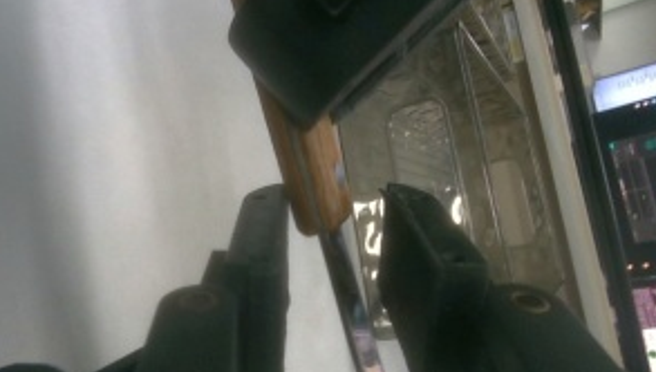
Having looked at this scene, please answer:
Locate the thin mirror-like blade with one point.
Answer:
[357, 292]

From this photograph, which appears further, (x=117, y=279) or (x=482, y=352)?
(x=117, y=279)

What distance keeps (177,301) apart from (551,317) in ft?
0.167

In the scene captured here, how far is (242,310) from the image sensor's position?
0.232ft

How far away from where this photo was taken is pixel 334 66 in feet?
0.217

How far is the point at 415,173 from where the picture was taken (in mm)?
249

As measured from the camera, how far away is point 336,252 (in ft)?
0.271

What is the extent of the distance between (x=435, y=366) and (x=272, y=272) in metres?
0.030

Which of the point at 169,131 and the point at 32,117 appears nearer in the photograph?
the point at 32,117

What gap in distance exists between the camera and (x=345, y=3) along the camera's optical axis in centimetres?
6.3

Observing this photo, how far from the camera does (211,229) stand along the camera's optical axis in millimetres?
170

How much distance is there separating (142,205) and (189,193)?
0.070 ft

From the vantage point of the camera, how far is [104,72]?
0.143 m

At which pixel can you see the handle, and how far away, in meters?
(312,184), 0.078 meters

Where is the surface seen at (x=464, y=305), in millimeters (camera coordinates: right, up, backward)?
(20, -18, -73)

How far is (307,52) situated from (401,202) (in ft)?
0.120

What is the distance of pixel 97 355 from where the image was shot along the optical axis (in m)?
0.122

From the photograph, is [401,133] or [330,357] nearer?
[330,357]

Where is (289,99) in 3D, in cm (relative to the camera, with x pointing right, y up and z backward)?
(-0.6, 1.2, -6.9)
